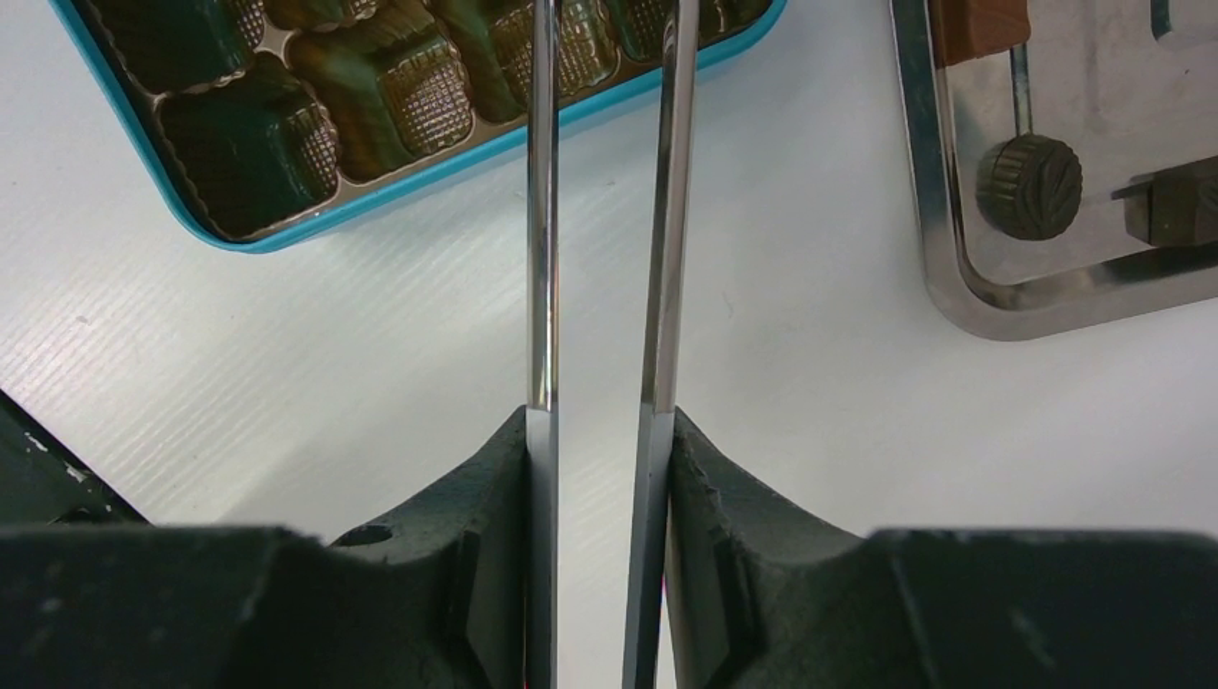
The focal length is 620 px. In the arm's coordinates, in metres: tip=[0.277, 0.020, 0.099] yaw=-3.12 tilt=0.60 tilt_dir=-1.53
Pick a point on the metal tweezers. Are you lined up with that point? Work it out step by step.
Metal tweezers: at (657, 409)
Where the gripper would land if lowered straight down: (605, 322)
Gap right in the image ≈ 0.011 m
Gap up in the image ≈ 0.015 m (measured in the arm's xy plane; from this camera angle, the point appears below the landing spot)
Image right, in the arm's axes = (cos(yaw), sin(yaw)) = (cos(-3.12), sin(-3.12)) = (-1.000, -0.022)
Image up, in the arm's axes = (-sin(yaw), cos(yaw)) = (0.022, -1.000)
Move = gap right × image right + gap up × image up = 0.011 × (-1.000, -0.022) + 0.015 × (0.022, -1.000) = (-0.011, -0.015) m
Target = tip + move = (0.277, 0.020) + (-0.011, -0.015) = (0.266, 0.005) m
Length of the move = √((-0.011)² + (-0.015)²) = 0.019 m
Lined up (within 0.02 m)? 0.019 < 0.02, so yes
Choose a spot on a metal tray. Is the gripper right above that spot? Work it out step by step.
Metal tray: at (1105, 85)
Where the gripper would land if lowered straight down: (605, 322)
Gap right in the image ≈ 0.169 m
Gap up in the image ≈ 0.084 m
Image right, in the arm's axes = (cos(yaw), sin(yaw)) = (cos(-3.12), sin(-3.12)) = (-1.000, -0.022)
Image up, in the arm's axes = (-sin(yaw), cos(yaw)) = (0.022, -1.000)
Move = gap right × image right + gap up × image up = 0.169 × (-1.000, -0.022) + 0.084 × (0.022, -1.000) = (-0.167, -0.088) m
Target = tip + move = (0.277, 0.020) + (-0.167, -0.088) = (0.110, -0.068) m
Length of the move = √((-0.167)² + (-0.088)²) = 0.189 m
Lined up (within 0.02 m)? 0.189 ≥ 0.02, so no
